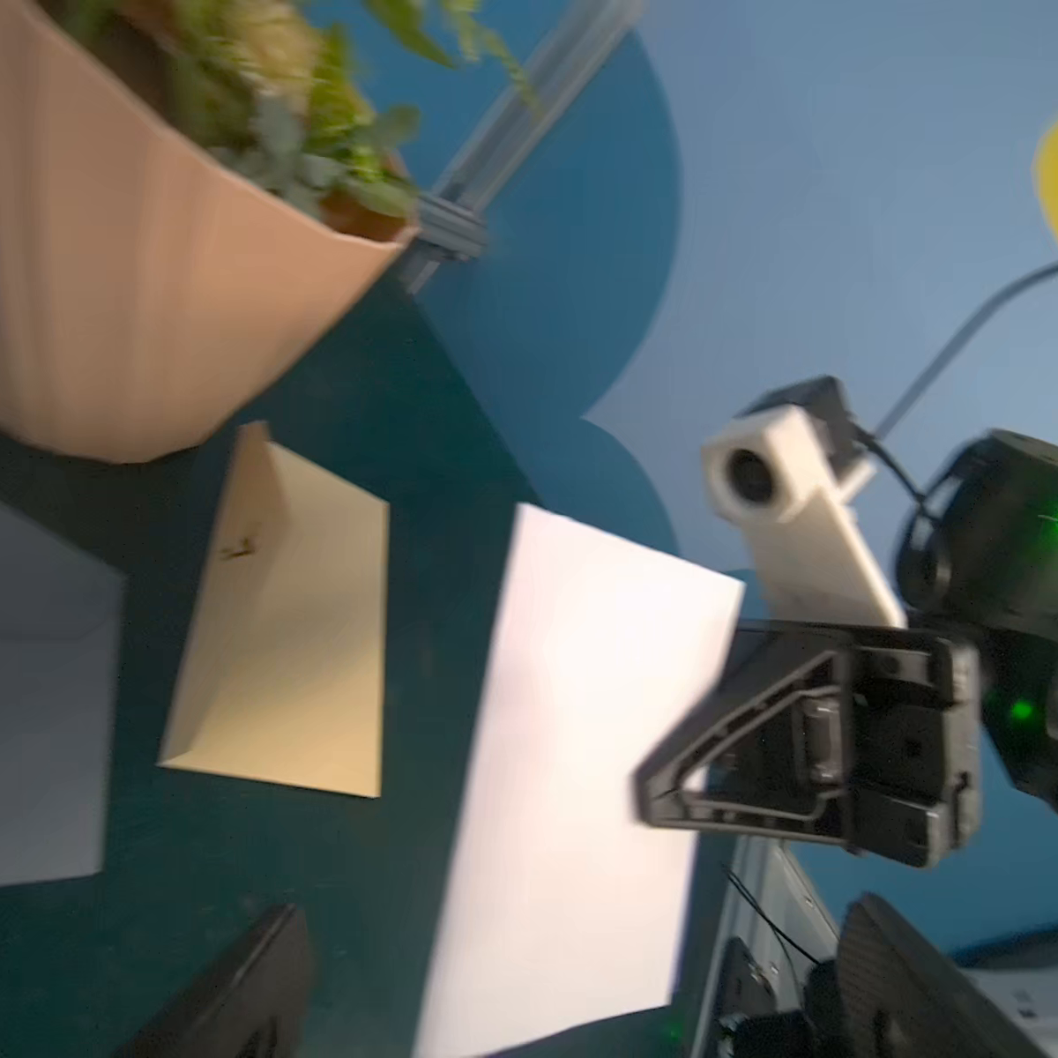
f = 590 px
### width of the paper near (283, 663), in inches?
3.9

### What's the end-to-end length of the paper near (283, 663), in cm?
18.5

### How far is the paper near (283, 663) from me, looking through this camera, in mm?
309

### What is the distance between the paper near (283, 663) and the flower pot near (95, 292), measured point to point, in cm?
17.0

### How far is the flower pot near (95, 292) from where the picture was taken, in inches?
8.6

